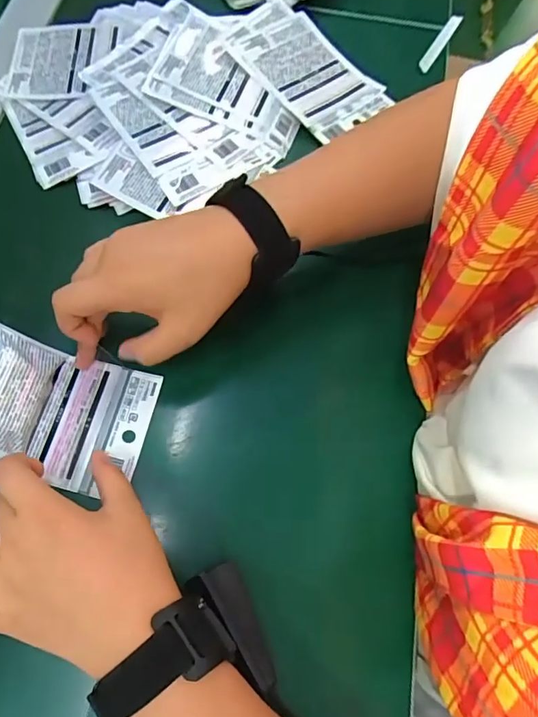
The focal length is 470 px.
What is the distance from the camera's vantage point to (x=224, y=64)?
0.482m

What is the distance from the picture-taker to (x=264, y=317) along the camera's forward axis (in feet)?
1.256

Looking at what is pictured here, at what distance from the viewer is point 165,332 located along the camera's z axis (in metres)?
0.296

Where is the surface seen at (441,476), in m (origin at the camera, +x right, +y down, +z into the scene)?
(0.096, 0.078, 0.305)

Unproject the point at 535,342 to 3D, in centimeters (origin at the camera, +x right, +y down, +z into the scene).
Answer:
(10.6, 0.0, 23.4)

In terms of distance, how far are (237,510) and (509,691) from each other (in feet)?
0.623

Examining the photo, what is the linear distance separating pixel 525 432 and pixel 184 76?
410mm

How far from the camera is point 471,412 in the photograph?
0.257 meters

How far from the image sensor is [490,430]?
24.2cm

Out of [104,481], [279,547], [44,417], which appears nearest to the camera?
[104,481]

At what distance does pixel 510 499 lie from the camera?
0.224m

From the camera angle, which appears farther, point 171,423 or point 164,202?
point 164,202

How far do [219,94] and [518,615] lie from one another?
18.04 inches

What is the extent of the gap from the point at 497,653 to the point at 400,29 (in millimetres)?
586

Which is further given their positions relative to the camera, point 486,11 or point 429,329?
point 486,11

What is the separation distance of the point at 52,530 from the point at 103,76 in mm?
408

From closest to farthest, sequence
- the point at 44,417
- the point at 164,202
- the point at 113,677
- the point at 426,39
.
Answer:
the point at 113,677
the point at 44,417
the point at 164,202
the point at 426,39

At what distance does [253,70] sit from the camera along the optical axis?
488 millimetres

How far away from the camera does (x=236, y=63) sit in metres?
0.484

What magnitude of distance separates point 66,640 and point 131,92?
439 millimetres

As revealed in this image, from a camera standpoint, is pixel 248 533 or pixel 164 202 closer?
pixel 248 533

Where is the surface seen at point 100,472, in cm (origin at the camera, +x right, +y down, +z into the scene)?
(-10.6, 7.3, 26.6)

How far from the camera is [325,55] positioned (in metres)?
0.535
